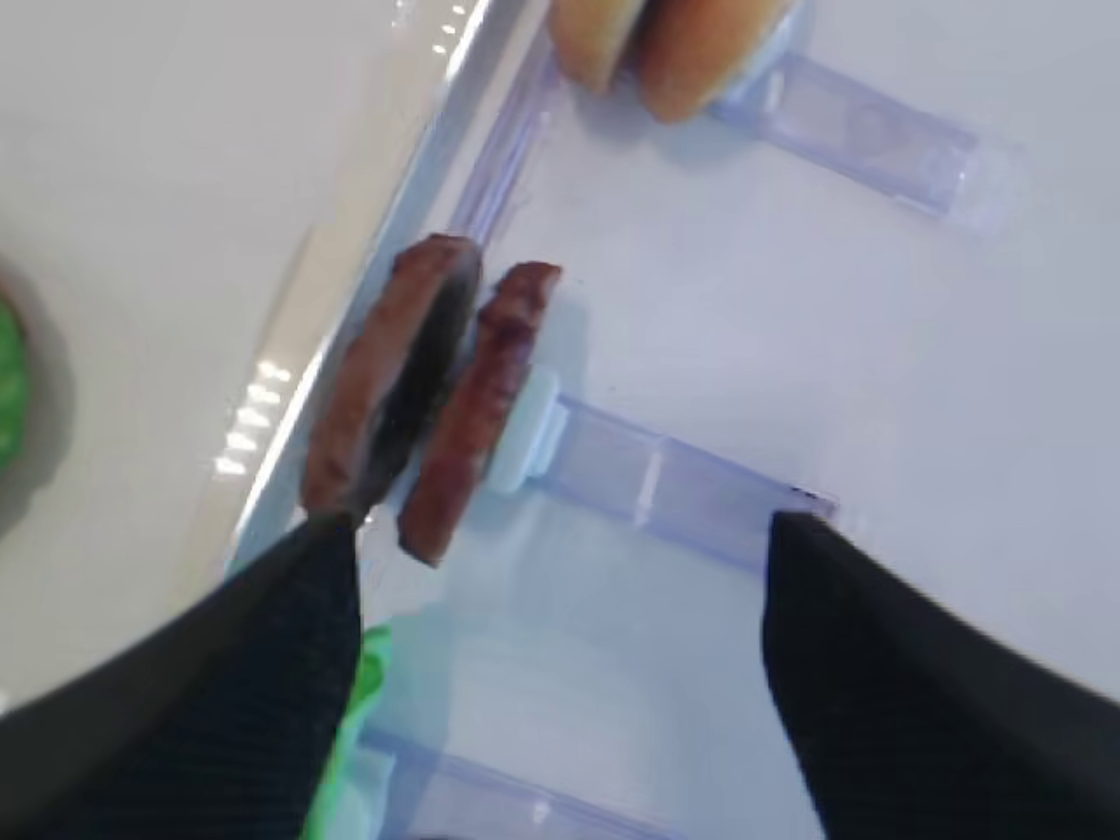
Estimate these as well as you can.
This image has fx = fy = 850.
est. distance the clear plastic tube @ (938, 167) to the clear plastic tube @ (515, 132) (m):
0.155
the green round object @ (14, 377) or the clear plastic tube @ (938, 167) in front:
green round object
